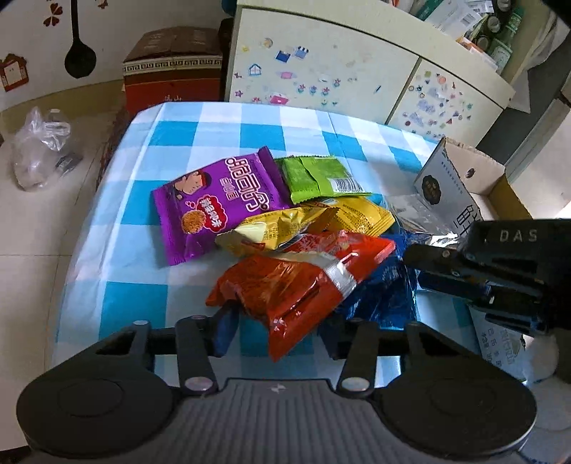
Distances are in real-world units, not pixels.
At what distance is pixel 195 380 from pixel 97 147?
0.807 metres

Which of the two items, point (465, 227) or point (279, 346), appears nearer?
point (279, 346)

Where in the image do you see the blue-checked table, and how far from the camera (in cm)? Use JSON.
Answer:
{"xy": [200, 135], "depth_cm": 28.6}

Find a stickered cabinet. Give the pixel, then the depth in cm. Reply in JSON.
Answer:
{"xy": [321, 71], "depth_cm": 30.9}

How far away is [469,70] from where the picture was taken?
0.282 meters

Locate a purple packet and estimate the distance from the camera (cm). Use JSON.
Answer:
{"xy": [213, 207], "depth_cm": 19.9}

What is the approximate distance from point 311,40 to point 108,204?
12.15 inches

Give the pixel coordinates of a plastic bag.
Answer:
(39, 150)

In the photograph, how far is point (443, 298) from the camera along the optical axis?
0.228 metres

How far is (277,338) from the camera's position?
11.6cm

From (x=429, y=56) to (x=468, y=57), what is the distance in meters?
0.083

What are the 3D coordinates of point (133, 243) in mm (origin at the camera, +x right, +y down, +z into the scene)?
(-122, -1, 200)

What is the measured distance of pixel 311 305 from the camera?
0.385 feet

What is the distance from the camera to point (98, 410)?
42 millimetres

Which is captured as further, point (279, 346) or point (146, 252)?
point (146, 252)

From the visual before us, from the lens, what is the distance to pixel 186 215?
197 millimetres

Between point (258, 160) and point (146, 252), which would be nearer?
point (146, 252)

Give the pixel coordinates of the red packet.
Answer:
(285, 285)

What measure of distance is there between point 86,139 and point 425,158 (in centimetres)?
89.5

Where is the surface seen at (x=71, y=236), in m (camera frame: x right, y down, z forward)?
(-0.462, -0.017, 0.460)

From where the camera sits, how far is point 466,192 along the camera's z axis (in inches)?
8.92

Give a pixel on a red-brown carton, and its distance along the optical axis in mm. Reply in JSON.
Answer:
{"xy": [171, 71], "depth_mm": 414}

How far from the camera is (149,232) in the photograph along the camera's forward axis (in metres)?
0.208
